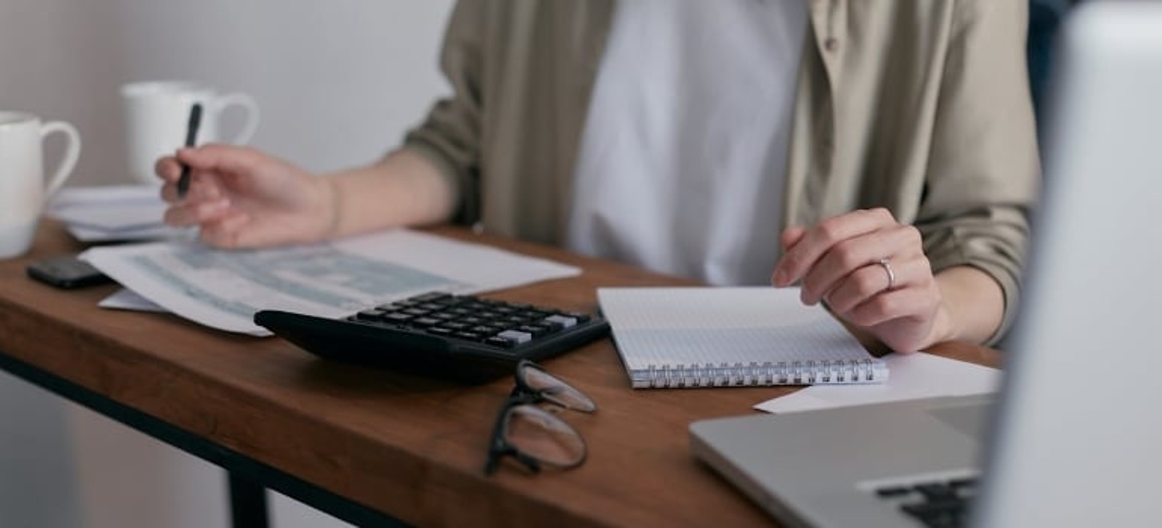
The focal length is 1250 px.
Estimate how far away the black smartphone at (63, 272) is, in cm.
102.1
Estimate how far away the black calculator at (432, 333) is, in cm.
76.8
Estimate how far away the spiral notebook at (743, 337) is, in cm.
83.5
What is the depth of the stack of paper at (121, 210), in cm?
127.1
